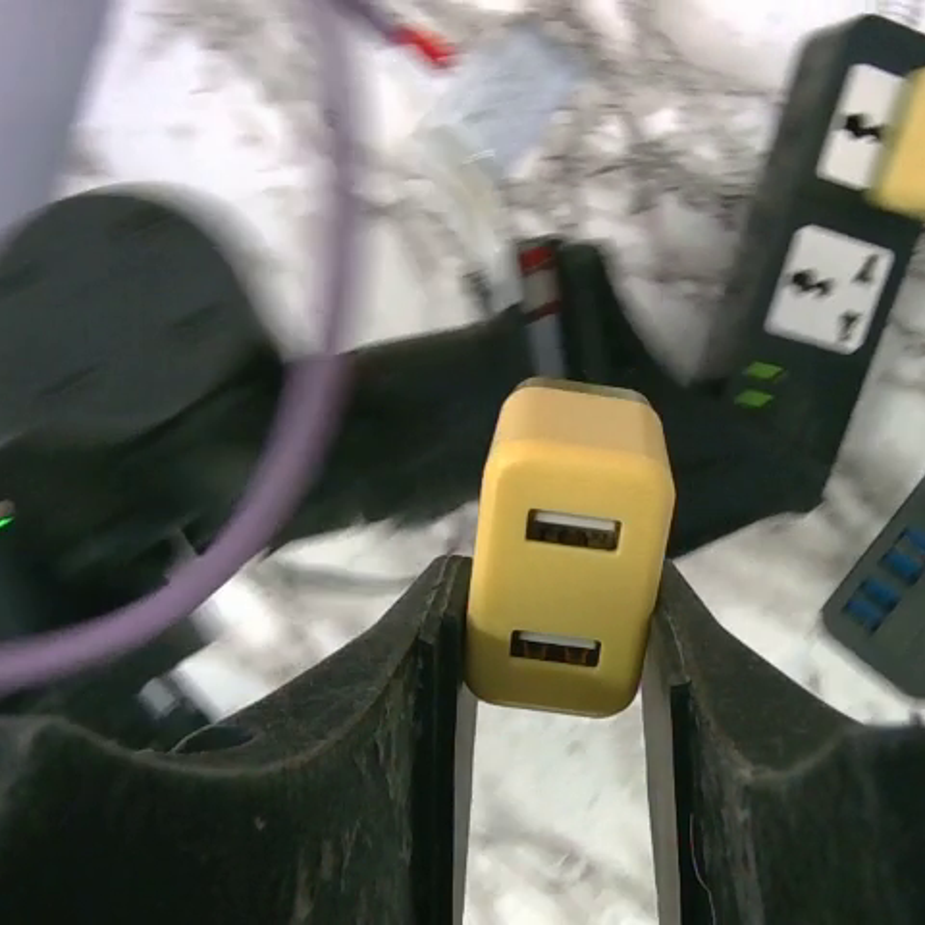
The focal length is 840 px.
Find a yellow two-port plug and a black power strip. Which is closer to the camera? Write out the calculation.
Yellow two-port plug: pixel (569, 550), depth ≈ 11.4 cm
Black power strip: pixel (819, 290), depth ≈ 27.1 cm
Comparison: 11.4 < 27.1
Closer to the camera: yellow two-port plug
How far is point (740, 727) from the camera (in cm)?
7.4
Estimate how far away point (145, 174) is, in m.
0.480
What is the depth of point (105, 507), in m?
0.185
